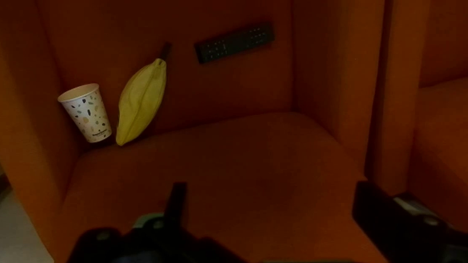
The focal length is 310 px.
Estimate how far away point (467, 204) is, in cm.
56.6
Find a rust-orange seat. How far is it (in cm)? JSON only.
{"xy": [229, 86], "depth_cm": 76.5}
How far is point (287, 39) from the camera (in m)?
0.751
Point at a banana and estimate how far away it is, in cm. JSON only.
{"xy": [142, 101], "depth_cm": 69.1}
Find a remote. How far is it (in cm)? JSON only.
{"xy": [235, 42], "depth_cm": 71.1}
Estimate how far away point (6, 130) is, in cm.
52.7
